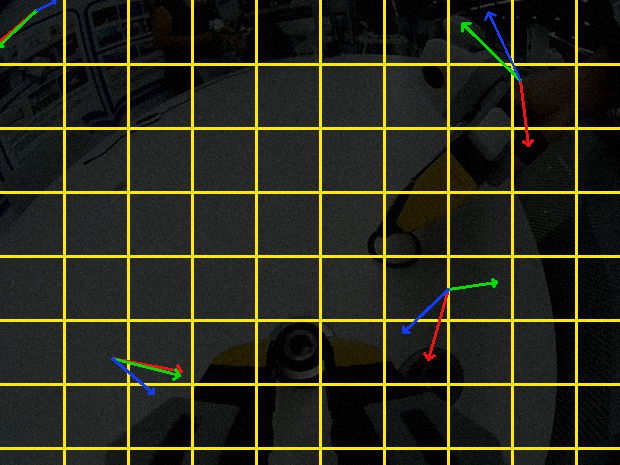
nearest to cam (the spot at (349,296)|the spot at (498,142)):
the spot at (498,142)
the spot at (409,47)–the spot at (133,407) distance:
616.6 cm
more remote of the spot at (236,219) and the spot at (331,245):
the spot at (236,219)
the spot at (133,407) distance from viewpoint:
11.7 cm
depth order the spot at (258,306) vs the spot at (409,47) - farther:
the spot at (409,47)
